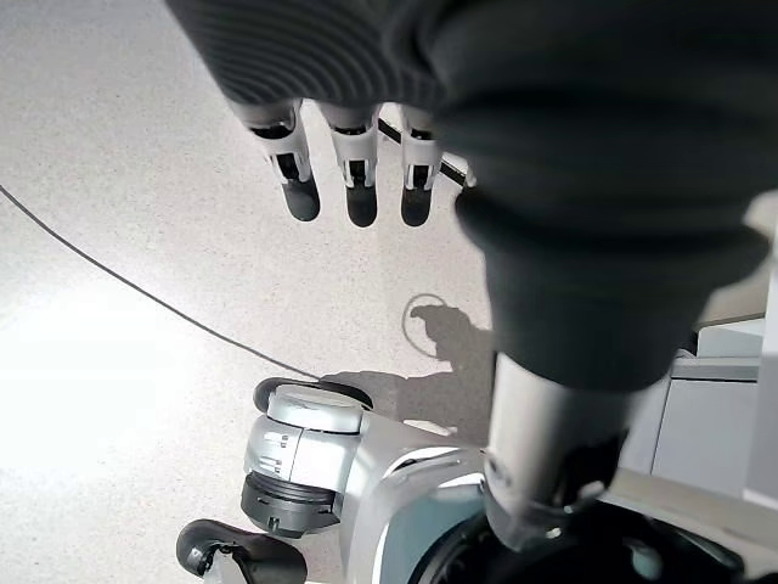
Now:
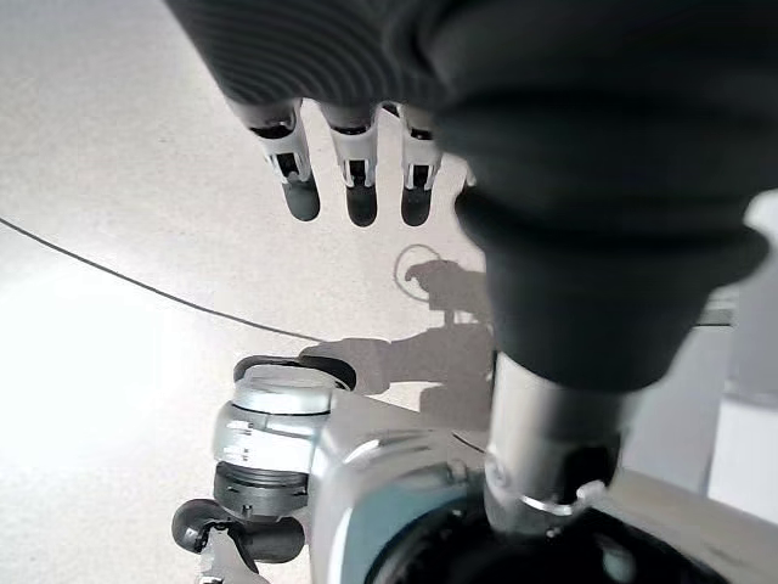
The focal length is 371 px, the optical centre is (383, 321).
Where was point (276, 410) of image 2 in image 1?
[310, 426]
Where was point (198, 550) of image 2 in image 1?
[201, 573]
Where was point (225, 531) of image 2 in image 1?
[230, 554]
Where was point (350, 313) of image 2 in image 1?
[370, 343]
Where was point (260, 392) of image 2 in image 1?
[296, 406]
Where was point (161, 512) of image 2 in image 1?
[168, 528]
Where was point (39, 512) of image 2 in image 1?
[50, 516]
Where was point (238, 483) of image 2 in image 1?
[268, 495]
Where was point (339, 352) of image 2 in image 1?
[357, 381]
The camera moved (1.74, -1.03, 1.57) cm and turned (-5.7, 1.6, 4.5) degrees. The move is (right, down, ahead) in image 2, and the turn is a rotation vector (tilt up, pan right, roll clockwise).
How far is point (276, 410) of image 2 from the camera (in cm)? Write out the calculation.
In image 1: (310, 426)
Lens distortion: small
Without the rotation = (310, 426) rotated by (5.7, -1.6, -4.5) degrees = (308, 393)
Disparity in x = 308 - 276 = 32 px
Pixels from centre = 308 - 383 = -75 px
Depth = (focal length * move right - pixels from centre * move ahead) / disparity = (371 * 1.74 - (-75) * 1.57) / 32 = (645.54 - (-117.75)) / 32 = 763.29 / 32 = 23.9 cm
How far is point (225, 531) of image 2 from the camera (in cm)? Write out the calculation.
In image 1: (230, 554)
Lens distortion: small
Without the rotation = (230, 554) rotated by (5.7, -1.6, -4.5) degrees = (243, 518)
Disparity in x = 243 - 225 = 18 px
Pixels from centre = 243 - 383 = -140 px
Depth = (focal length * move right - pixels from centre * move ahead) / disparity = (371 * 1.74 - (-140) * 1.57) / 18 = (645.54 - (-219.8)) / 18 = 865.34 / 18 = 48.1 cm
